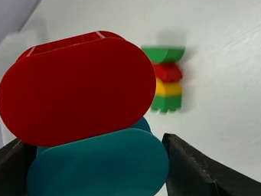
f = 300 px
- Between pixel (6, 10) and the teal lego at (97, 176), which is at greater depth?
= pixel (6, 10)
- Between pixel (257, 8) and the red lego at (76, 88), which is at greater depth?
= pixel (257, 8)
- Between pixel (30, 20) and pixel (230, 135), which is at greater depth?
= pixel (30, 20)
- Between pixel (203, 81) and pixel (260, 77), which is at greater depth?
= pixel (203, 81)
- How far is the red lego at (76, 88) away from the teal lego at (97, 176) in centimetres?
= 3.9
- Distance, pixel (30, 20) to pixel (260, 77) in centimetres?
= 57.2
